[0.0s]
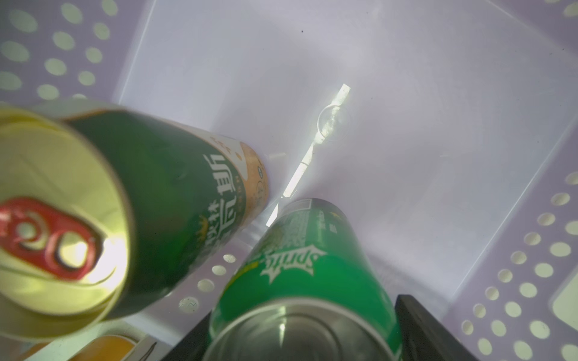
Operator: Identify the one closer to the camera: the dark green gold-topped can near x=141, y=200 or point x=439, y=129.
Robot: The dark green gold-topped can near x=141, y=200 is nearer the lens.
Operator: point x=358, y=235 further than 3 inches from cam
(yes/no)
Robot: Yes
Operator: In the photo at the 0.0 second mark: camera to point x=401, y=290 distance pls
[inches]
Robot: The depth is 6.9 inches.
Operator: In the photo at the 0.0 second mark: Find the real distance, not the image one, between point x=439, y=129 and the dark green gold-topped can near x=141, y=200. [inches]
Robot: I'd say 7.3 inches.
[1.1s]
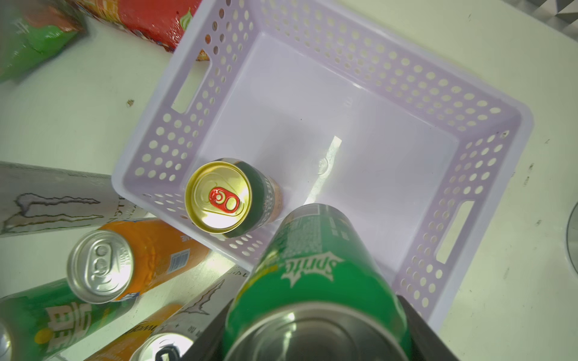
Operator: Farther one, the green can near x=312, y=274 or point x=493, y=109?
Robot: Point x=493, y=109, by depth.
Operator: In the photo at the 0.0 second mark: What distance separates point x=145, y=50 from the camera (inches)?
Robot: Estimated at 5.9 inches.
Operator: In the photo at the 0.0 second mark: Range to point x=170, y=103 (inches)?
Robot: Approximately 6.1 inches.
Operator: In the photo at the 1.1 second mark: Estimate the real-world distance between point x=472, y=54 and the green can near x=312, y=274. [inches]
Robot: Around 14.9 inches.
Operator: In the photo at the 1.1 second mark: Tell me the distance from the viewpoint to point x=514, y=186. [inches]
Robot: Looks like 10.8 inches.
